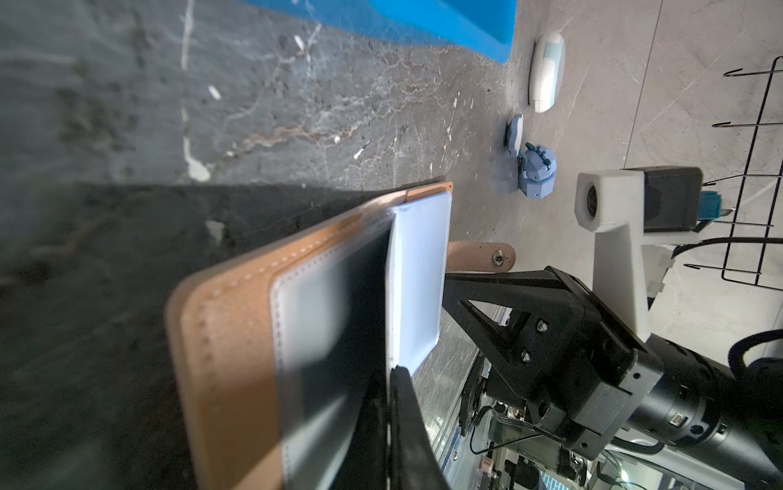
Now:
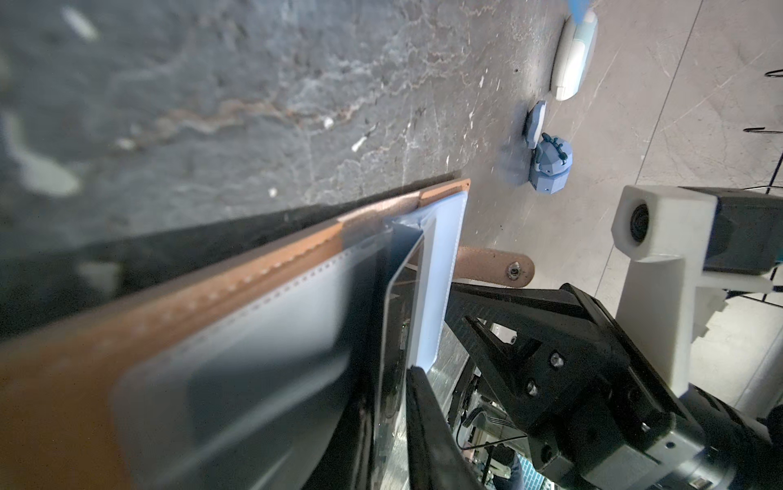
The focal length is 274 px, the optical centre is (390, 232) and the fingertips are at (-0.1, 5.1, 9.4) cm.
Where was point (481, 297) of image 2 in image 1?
[472, 282]
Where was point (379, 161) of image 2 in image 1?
[374, 166]
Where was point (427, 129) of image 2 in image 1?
[410, 142]
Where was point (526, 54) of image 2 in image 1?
[497, 76]
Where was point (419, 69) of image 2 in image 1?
[400, 98]
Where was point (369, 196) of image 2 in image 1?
[368, 193]
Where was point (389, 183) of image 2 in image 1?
[383, 183]
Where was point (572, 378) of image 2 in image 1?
[556, 339]
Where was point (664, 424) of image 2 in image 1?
[630, 359]
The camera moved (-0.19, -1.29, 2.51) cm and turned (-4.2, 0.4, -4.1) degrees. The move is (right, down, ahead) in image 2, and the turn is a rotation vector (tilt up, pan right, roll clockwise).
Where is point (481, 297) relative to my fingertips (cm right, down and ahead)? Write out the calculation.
Same point in image 1: (472, 282)
Lens distortion: small
Corrected for the turn = (472, 282) rotated by (4.2, -0.4, 4.1) degrees = (466, 267)
Disparity in y = 267 − 297 = -30 px
Pixels from centre = 267 − 232 = 35 px
Depth = (focal length × move down − pixels from centre × move ahead) ÷ disparity = (274 × (-1.29) − 35 × 2.51) ÷ (-30) = (-353.46 − 87.85) ÷ (-30) = -441.31 ÷ (-30) = 14.7 cm
Right of the camera ≈ 4.8 cm
Down from the camera ≈ 3.3 cm
From the fingertips = (right, down, depth) − fingertips = (4.8, 3.3, 14.7) − (-0.1, 5.1, 9.4) = (4.9, -1.8, 5.3) cm
Would the fingertips close on that exact spot? no
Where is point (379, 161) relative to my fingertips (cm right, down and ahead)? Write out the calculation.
Same point in image 1: (374, 166)
Lens distortion: small, but non-square pixels can throw off triangulation
Depth by eye ≈ 8.1 cm
Right of the camera = (x − centre x) × depth ÷ focal length = (379 − 390) × 8.1 ÷ 274 = -0.3 cm
Down from the camera = (y − centre y) × depth ÷ focal length = (161 − 232) × 8.1 ÷ 274 = -2.1 cm
From the fingertips = (right, down, depth) − fingertips = (-0.3, -2.1, 8.1) − (-0.1, 5.1, 9.4) = (-0.2, -7.2, -1.3) cm
Would the fingertips close on that exact spot? no
